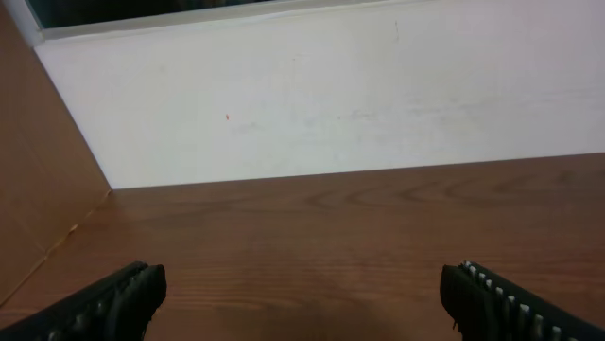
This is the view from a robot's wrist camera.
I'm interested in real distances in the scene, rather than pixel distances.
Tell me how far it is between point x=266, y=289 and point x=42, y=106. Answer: Approximately 0.59 m.
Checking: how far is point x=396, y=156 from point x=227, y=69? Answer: That's roughly 0.42 m.
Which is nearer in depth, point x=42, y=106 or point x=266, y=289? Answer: Pretty sure it's point x=266, y=289.
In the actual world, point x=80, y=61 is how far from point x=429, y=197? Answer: Just about 0.77 m.
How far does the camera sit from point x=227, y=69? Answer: Roughly 0.62 m from the viewpoint.
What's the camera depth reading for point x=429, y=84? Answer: It's 0.62 m away.
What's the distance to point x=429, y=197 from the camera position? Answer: Approximately 0.63 m.
